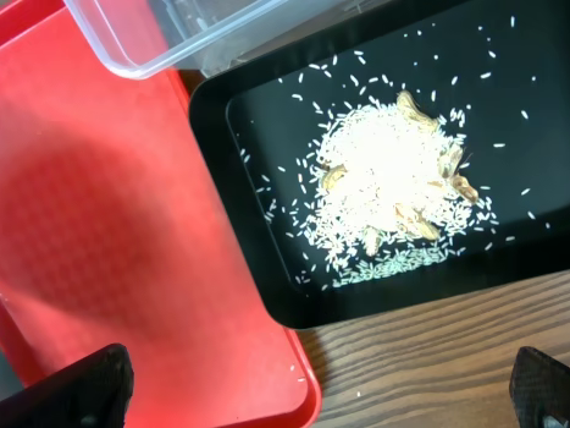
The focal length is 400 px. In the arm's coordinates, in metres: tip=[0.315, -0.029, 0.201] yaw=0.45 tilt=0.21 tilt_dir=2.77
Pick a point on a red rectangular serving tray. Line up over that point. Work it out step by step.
Red rectangular serving tray: at (84, 239)
Spot straight below the gripper: (363, 193)
Offset right in the image ≈ -0.244 m
Offset up in the image ≈ -0.052 m
Image right, in the arm's axes = (cos(yaw), sin(yaw)) = (cos(0.45), sin(0.45)) = (0.900, 0.435)
Image up, in the arm's axes = (-sin(yaw), cos(yaw)) = (-0.435, 0.900)
Move = offset right × image right + offset up × image up = -0.244 × (0.900, 0.435) + (-0.052) × (-0.435, 0.900) = (-0.197, -0.153) m
Goal = tip + move = (0.315, -0.029) + (-0.197, -0.153) = (0.118, -0.182) m
Length of the move = √((-0.197)² + (-0.153)²) = 0.249 m
Lined up to begin with (within 0.02 m)? 0.249 ≥ 0.02, so no
